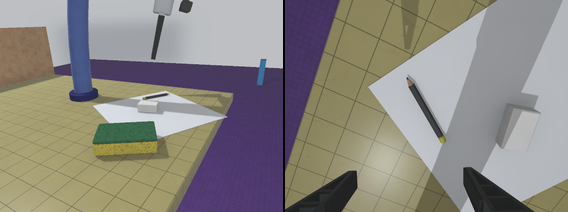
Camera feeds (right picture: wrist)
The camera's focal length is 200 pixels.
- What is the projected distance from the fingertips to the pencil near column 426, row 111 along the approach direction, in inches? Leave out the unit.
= 4
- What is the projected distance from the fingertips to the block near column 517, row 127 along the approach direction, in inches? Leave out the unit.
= 4
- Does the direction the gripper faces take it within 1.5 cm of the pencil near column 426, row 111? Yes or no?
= No
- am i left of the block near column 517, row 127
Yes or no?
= Yes
